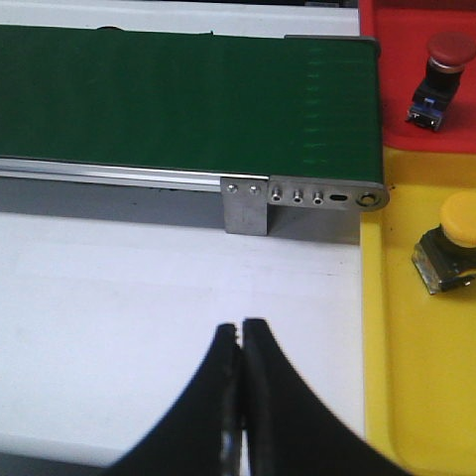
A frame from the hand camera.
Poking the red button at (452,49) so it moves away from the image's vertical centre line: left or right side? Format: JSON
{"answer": "left"}
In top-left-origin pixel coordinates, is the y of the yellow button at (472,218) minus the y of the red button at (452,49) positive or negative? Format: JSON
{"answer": "positive"}
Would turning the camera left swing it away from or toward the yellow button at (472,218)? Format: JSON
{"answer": "away from"}
